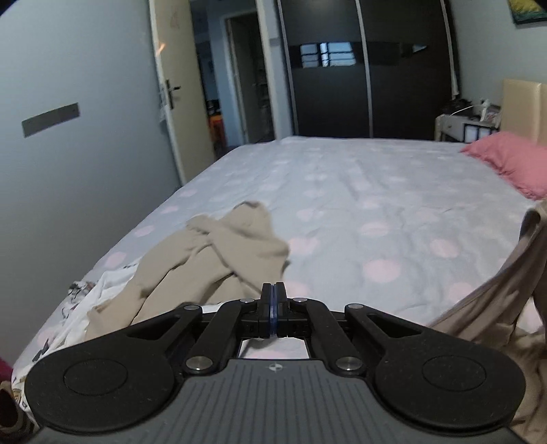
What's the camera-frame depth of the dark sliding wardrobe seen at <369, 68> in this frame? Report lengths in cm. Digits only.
195
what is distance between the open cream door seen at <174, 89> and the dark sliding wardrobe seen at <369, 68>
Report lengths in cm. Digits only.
177
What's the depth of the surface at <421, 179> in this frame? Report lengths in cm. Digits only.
84
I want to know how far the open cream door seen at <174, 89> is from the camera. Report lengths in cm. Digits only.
178
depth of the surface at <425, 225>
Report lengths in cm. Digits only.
57
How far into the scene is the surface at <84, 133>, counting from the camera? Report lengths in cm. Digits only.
114
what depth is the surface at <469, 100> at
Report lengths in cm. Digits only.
168
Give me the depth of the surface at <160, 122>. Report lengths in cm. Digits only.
180
